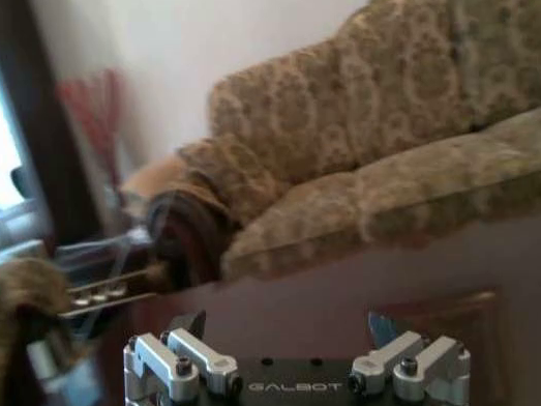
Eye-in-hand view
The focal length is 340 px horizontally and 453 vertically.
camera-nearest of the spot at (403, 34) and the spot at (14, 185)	The spot at (403, 34).
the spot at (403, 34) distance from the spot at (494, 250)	3.9 feet.
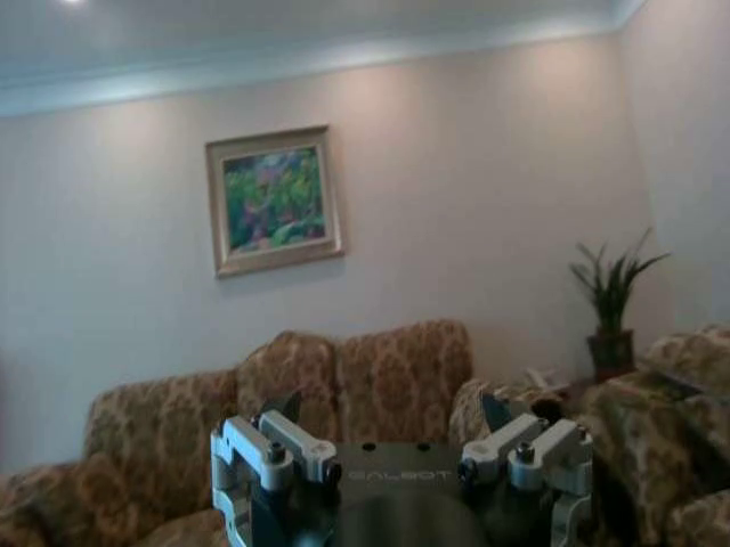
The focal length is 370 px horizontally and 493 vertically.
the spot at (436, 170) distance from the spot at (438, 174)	0.1 feet.
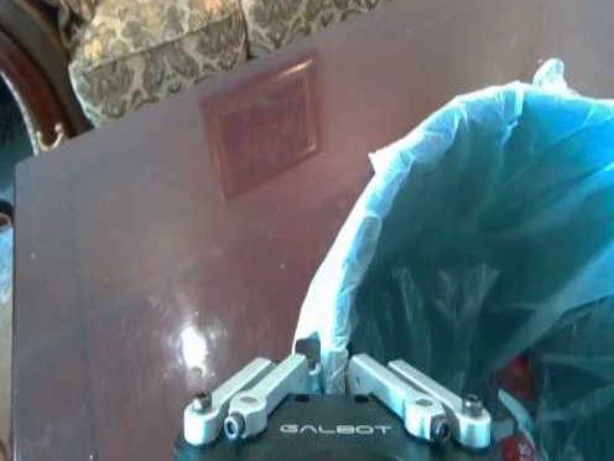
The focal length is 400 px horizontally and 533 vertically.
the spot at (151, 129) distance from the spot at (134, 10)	1.7 feet.
